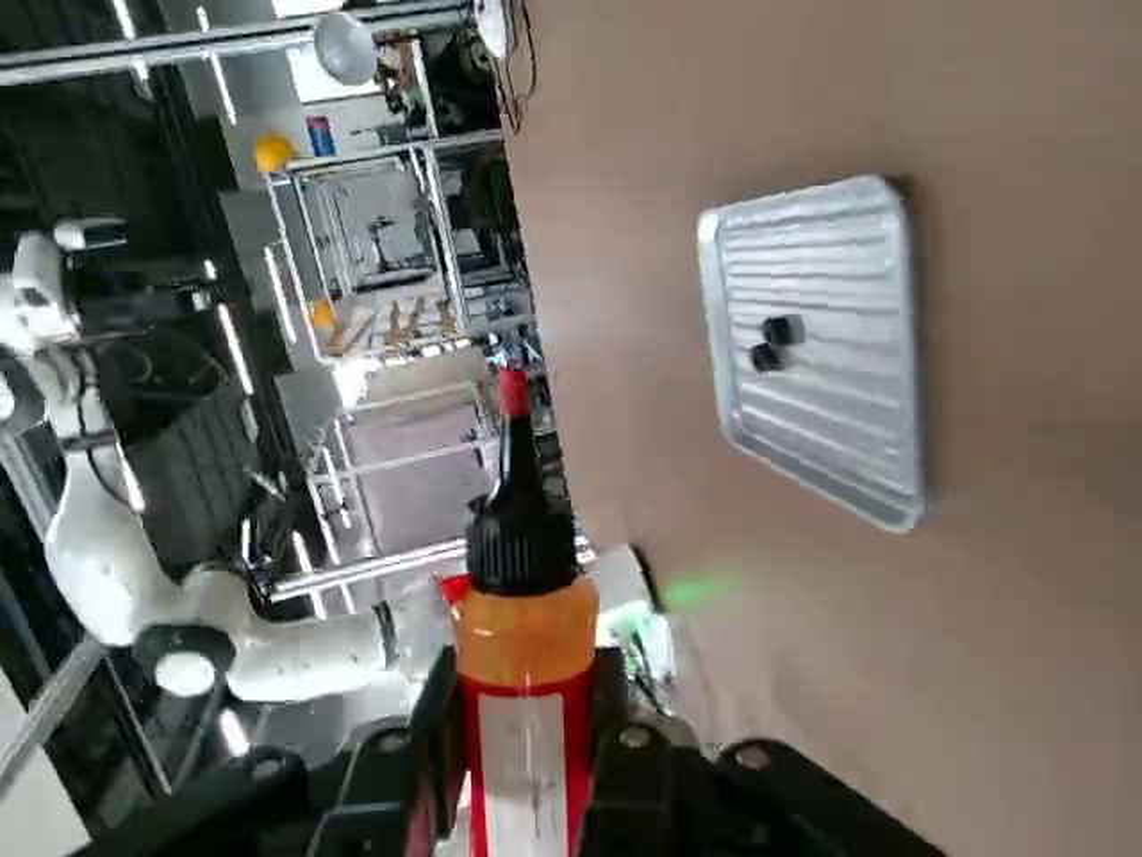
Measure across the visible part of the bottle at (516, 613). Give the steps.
Physical span ≈ 2.8 cm
Edge pixels: (454, 613), (596, 613)
Span in the image = 596 − 454 = 142 px
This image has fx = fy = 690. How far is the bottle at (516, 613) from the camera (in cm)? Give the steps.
Distance from the camera = focal length × physical span / span in the image = 690 × 2.8 / 142 = 13.6 cm
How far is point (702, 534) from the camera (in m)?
0.778
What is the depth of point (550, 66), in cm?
97.1
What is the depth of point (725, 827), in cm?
9.6
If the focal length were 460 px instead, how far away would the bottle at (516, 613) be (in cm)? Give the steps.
Distance from the camera = focal length × physical span / span in the image = 460 × 2.8 / 142 = 9.1 cm
